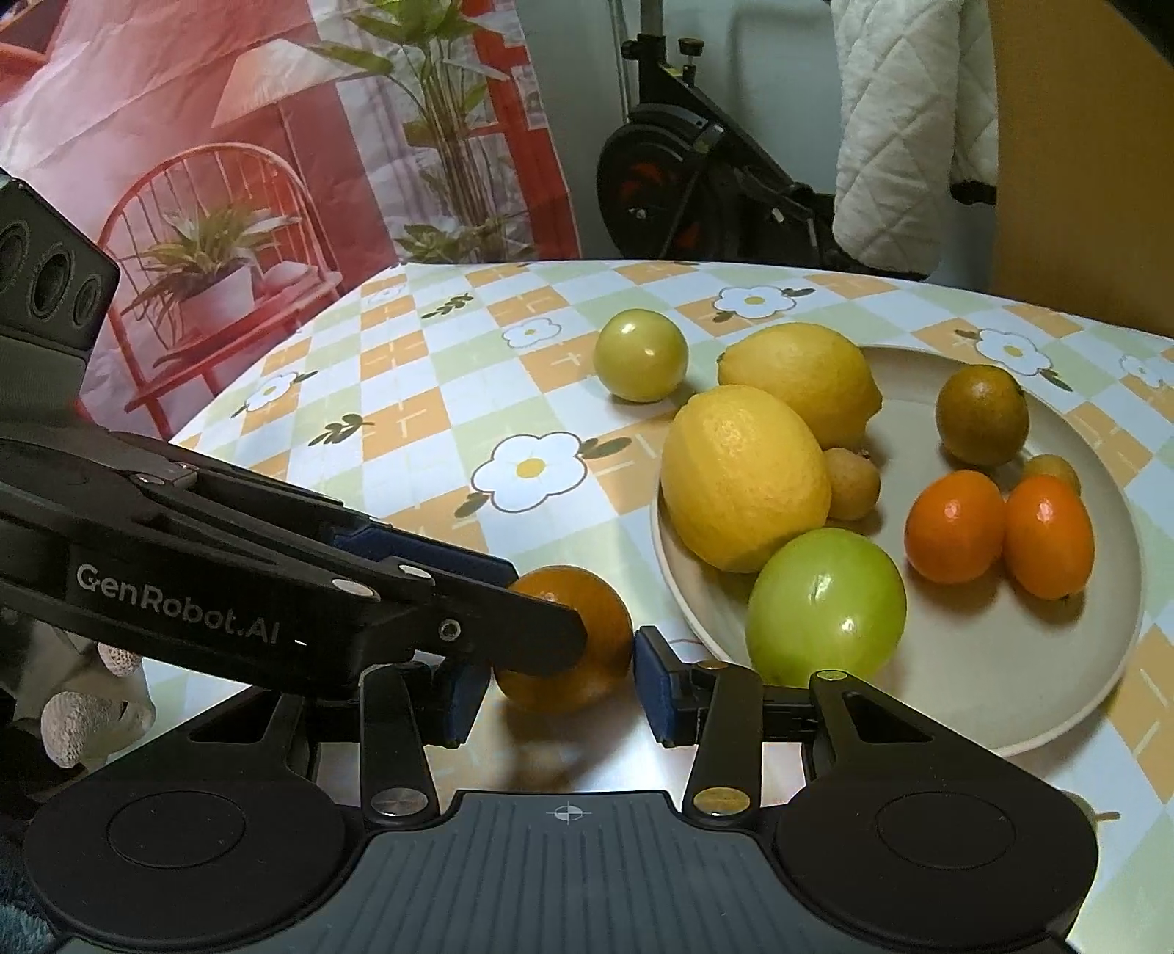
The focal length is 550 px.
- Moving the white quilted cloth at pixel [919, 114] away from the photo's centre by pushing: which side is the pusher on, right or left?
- left
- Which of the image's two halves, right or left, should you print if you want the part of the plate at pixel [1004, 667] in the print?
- right
